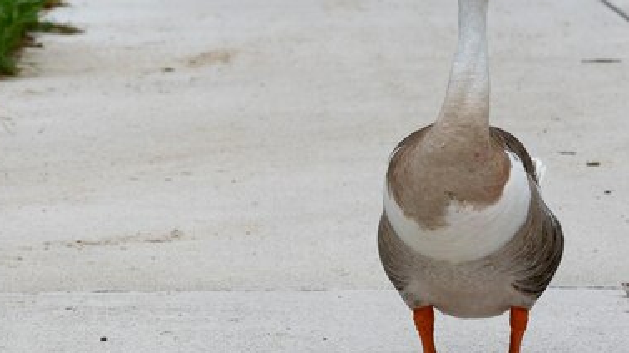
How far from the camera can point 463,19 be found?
7.41 m

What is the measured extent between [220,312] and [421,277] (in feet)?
6.18

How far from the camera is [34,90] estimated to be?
14.4 m

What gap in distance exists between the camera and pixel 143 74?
15.0 meters

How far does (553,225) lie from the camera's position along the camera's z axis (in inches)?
305

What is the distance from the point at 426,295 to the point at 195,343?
52.9 inches

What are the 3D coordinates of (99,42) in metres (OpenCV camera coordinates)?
(-1.10, -0.68, 16.37)

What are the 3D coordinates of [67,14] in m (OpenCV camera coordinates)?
(-1.36, -0.89, 17.68)

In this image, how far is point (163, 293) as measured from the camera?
9548mm

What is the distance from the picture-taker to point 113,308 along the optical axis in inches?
366

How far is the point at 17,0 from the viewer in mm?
16509

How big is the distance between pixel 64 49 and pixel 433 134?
29.2ft

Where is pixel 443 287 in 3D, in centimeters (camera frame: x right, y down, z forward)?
(30, 25, 740)

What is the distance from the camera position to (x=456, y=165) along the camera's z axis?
7.15 m

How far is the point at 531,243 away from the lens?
24.3ft
